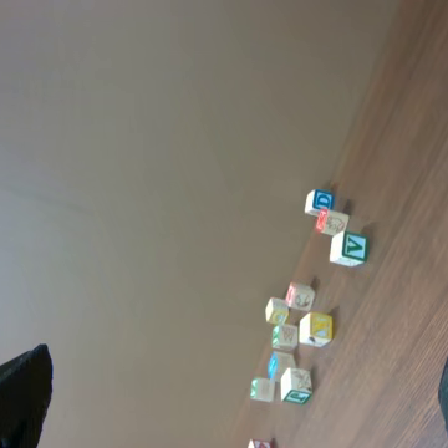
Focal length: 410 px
- Sideways distance, fingertips to the cube located at (347,243)?
- 107 mm to the right
- Estimate how far from the lens the cube located at (347,243) is.
- 436 mm
